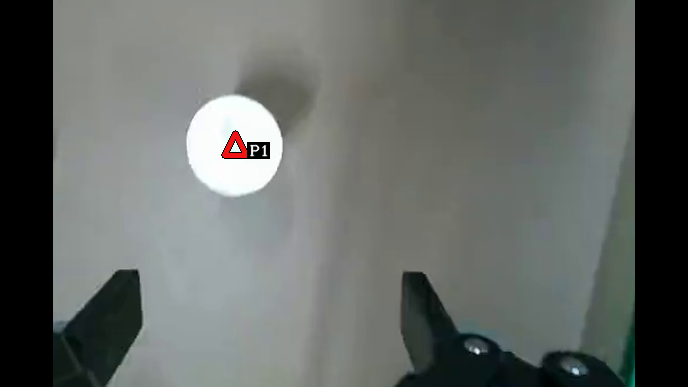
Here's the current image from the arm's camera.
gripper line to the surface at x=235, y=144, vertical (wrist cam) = 19 mm up
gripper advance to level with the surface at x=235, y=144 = 186 mm
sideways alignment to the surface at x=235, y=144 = 42 mm left
